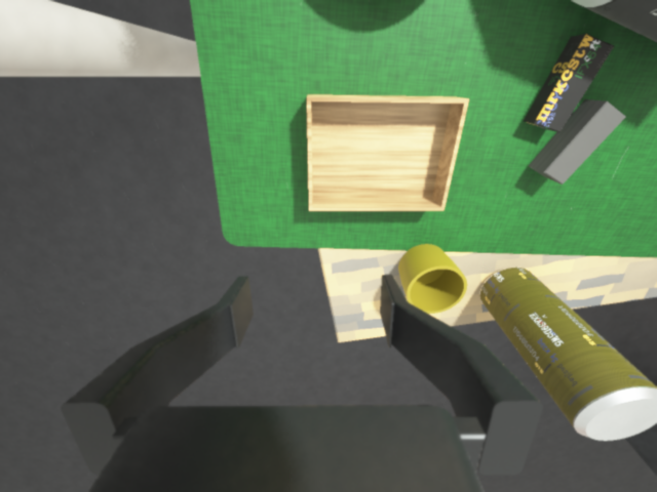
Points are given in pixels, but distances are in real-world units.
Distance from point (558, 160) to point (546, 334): 0.128 m
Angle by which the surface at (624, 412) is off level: 0°
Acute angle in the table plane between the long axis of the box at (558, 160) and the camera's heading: 31°
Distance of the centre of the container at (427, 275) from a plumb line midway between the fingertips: 0.114 m
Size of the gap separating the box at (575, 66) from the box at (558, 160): 0.008 m
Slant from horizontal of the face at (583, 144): 0°
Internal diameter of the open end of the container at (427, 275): 0.045 m
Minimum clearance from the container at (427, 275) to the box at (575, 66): 0.113 m
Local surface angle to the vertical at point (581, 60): 90°
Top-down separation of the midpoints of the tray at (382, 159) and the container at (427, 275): 0.117 m
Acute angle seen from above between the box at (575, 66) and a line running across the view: 74°
